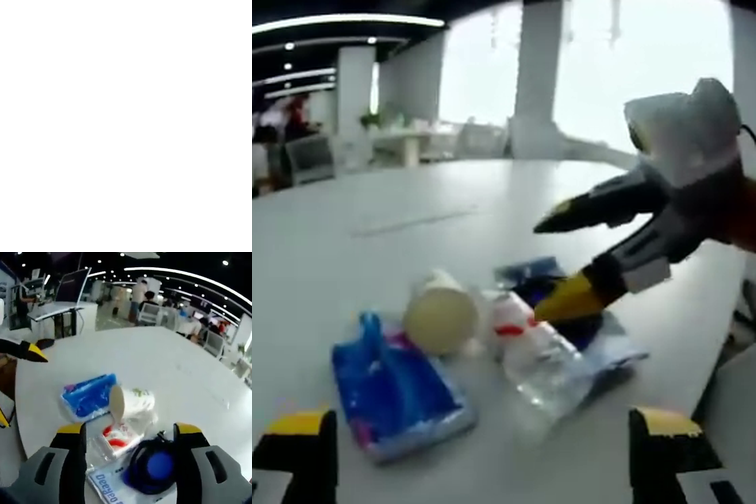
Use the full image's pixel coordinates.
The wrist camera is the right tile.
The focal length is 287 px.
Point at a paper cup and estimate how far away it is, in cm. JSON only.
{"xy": [443, 314], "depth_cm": 26.4}
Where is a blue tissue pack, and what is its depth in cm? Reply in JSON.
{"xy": [401, 398], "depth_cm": 19.8}
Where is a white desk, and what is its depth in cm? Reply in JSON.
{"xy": [279, 285], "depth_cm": 36.2}
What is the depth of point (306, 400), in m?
0.22
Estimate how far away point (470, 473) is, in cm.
18.7
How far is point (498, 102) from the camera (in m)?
3.04
